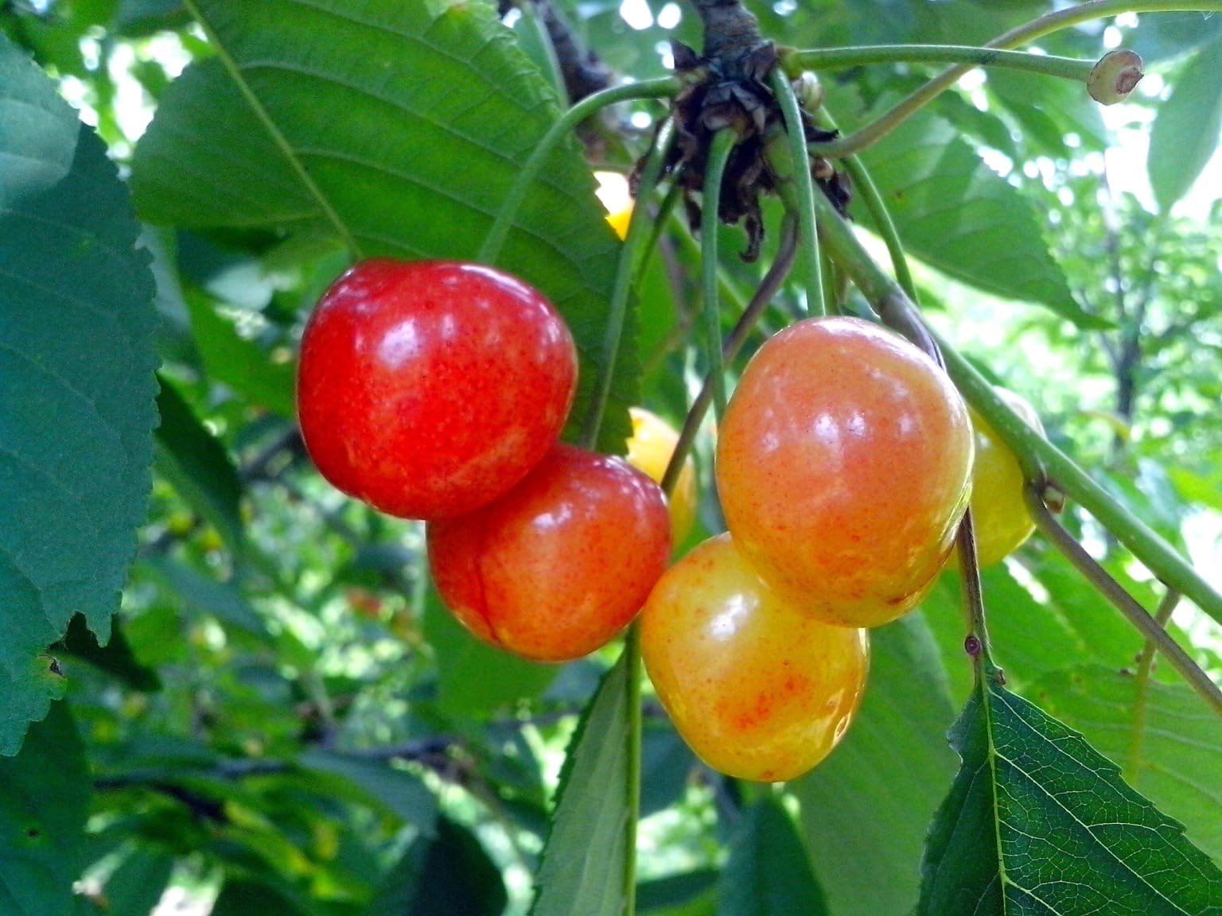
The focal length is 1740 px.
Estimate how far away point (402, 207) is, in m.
0.157
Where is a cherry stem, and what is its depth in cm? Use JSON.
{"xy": [624, 285], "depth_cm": 15.7}
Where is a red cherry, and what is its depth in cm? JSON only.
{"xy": [431, 384], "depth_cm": 13.7}
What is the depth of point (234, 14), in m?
0.148
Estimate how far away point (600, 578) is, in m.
0.145
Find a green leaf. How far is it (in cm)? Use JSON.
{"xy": [967, 216], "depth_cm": 20.4}
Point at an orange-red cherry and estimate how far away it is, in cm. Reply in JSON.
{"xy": [846, 469], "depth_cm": 12.5}
